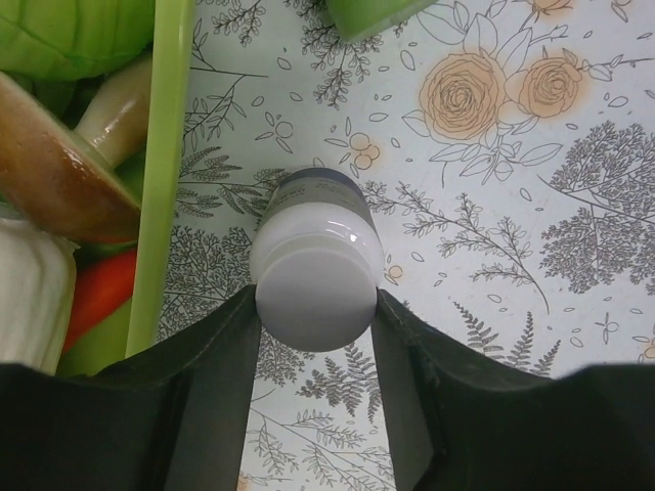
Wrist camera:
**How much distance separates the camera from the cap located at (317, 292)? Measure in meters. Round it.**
Looks like 0.13 meters.

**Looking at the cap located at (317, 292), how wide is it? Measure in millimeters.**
38 millimeters wide.

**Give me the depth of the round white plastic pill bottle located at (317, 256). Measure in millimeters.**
Maybe 122 millimeters.

